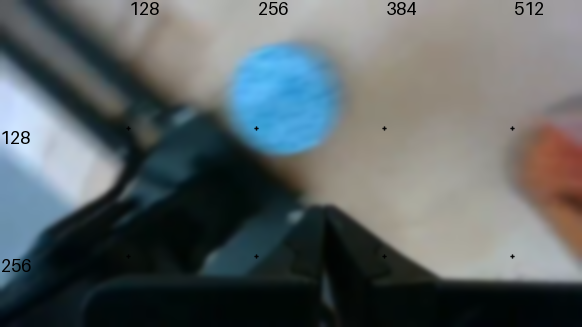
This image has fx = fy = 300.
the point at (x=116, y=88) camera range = 21.8 centimetres
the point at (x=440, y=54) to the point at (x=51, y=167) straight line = 36.6 centimetres
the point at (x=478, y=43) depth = 15.9 centimetres
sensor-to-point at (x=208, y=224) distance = 17.6 centimetres
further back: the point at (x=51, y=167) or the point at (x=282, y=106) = the point at (x=51, y=167)
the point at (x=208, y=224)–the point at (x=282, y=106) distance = 8.3 centimetres
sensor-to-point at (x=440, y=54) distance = 16.6 centimetres
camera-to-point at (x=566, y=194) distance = 16.5 centimetres
